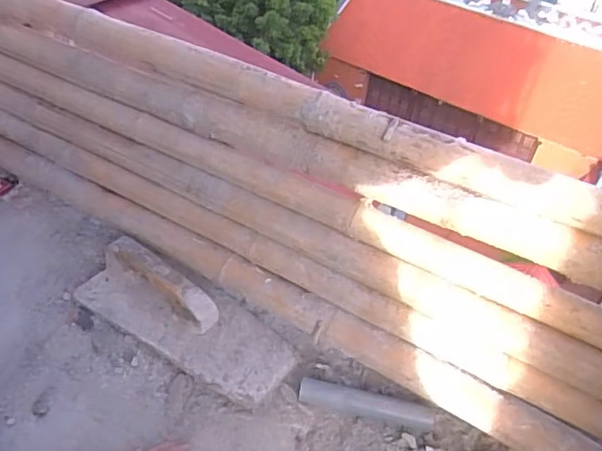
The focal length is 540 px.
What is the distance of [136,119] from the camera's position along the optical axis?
2.210ft

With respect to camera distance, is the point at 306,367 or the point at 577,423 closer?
the point at 577,423

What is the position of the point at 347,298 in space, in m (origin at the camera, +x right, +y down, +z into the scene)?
(0.052, 0.082, 0.606)

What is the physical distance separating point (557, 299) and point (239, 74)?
39.6 cm

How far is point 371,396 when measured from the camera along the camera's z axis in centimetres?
59.1

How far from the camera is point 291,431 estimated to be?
1.879 feet

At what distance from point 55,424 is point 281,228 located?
314 mm

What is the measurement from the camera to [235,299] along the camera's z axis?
706 millimetres

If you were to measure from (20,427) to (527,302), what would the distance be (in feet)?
1.713

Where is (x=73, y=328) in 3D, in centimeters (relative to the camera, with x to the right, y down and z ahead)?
(-27.1, 12.4, 64.3)

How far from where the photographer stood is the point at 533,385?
1.735ft

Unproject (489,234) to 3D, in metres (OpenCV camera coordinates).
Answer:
(0.179, 0.009, 0.512)

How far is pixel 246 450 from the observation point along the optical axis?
553 mm

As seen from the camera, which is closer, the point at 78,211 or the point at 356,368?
the point at 356,368

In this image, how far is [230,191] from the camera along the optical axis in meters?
0.634

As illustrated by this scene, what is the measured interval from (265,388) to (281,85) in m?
0.329

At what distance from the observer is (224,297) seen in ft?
2.243

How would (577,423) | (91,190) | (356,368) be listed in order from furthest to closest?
(91,190) > (356,368) > (577,423)

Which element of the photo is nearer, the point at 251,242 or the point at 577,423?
the point at 577,423

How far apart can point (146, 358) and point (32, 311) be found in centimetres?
16.4

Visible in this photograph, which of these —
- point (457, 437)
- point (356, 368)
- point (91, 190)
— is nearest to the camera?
point (457, 437)

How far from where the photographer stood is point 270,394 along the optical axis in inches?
23.34

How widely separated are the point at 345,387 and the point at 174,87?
0.401m
